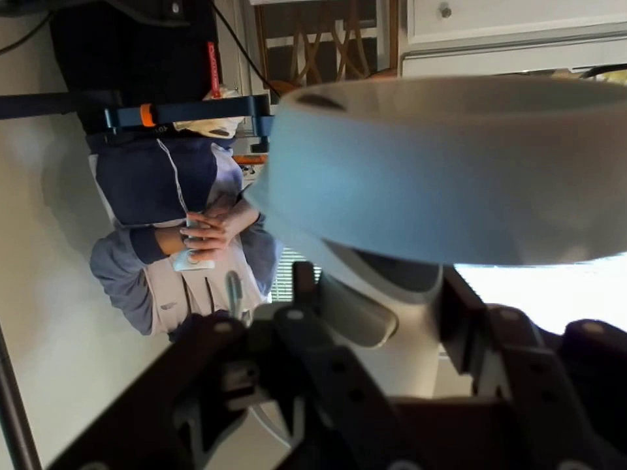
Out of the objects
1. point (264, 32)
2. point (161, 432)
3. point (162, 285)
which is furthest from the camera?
point (264, 32)

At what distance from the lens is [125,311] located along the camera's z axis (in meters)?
1.149

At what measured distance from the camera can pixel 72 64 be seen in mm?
1176

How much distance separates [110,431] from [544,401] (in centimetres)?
7.7

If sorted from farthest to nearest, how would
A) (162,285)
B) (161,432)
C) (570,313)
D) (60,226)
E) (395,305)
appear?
1. (570,313)
2. (60,226)
3. (162,285)
4. (395,305)
5. (161,432)

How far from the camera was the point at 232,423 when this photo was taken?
11.6 centimetres

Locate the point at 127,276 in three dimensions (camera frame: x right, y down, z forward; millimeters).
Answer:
(-427, 95, 1072)

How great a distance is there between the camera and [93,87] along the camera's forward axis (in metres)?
1.160

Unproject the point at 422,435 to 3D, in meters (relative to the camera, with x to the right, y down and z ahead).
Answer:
(0.019, 0.035, 0.085)

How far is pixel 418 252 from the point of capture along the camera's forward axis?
106 mm

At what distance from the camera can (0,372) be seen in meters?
0.489

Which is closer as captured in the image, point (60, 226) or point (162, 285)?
point (162, 285)

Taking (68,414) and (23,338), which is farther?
(68,414)

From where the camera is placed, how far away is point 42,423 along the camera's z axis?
51.55 inches

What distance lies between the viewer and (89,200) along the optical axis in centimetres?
148.5

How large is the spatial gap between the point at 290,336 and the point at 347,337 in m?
0.028

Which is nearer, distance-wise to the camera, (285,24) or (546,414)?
(546,414)

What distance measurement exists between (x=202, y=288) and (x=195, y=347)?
1102 millimetres

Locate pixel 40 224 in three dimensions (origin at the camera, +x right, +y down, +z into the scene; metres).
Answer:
(-0.764, -0.028, 1.298)

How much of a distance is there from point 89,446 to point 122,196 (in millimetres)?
1081

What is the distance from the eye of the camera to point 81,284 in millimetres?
1453

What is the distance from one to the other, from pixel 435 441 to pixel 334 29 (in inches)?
60.10

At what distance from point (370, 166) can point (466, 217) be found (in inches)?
0.89
